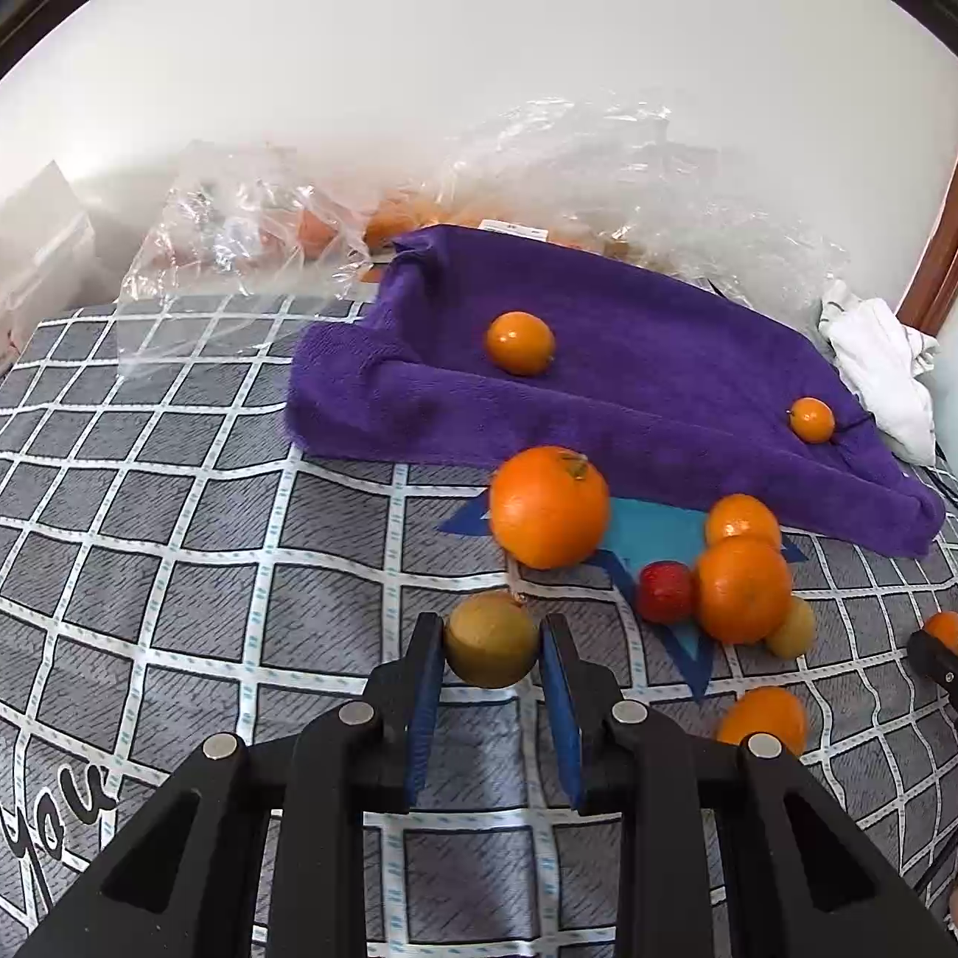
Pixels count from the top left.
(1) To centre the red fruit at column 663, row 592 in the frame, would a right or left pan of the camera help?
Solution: right
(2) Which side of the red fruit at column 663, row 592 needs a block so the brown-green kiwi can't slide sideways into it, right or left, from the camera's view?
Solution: left
